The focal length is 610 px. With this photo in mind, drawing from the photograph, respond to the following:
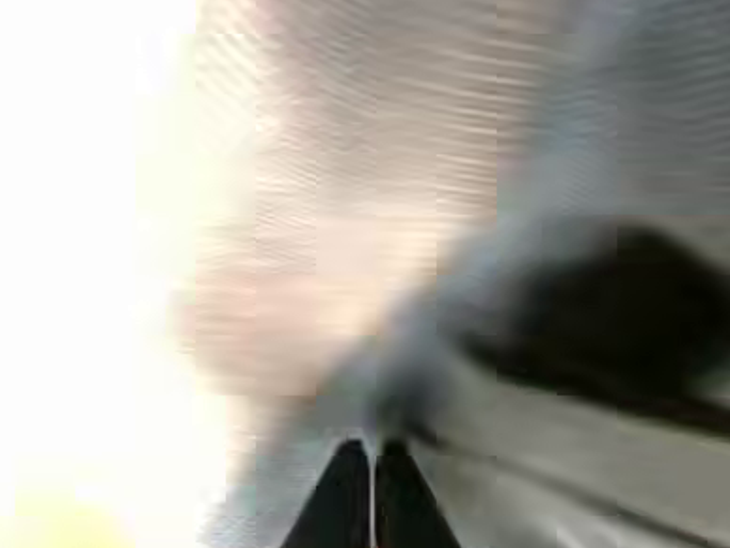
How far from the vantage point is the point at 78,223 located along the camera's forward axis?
0.286 feet

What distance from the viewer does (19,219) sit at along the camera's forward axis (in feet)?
0.288

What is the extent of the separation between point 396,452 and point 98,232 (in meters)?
0.053

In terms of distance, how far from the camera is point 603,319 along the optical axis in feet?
0.291

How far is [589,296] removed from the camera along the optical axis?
87 mm

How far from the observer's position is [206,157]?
0.077 metres

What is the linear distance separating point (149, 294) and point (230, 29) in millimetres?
47

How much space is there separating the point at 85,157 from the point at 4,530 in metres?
0.138

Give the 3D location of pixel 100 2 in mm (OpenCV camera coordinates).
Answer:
(-28, -29, 64)

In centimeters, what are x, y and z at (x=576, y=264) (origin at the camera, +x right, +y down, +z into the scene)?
(2.9, -0.1, 8.3)

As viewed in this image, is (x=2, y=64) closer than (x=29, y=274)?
Yes

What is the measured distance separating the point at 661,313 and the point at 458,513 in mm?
55

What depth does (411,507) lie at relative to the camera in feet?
0.234

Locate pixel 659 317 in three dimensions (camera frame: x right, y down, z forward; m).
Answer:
(0.043, 0.006, 0.087)

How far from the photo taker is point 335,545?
6.4cm

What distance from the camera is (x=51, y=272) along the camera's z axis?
0.312 feet

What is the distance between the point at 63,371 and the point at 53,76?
0.204 feet

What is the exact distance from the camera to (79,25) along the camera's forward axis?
0.066 meters
